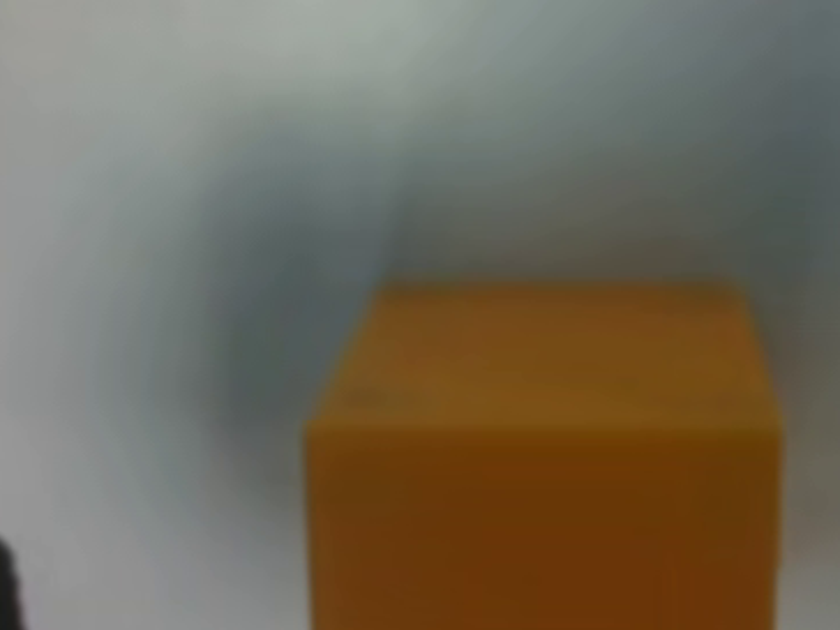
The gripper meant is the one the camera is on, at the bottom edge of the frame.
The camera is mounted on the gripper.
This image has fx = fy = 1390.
claw tip to the orange cube at (x=543, y=536) distance (inches): 0.3
